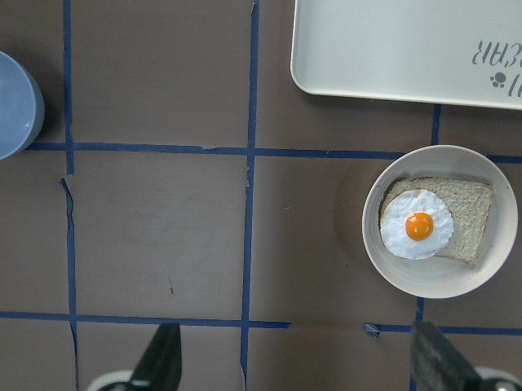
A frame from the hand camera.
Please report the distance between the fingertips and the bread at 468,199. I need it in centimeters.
about 41.3 cm
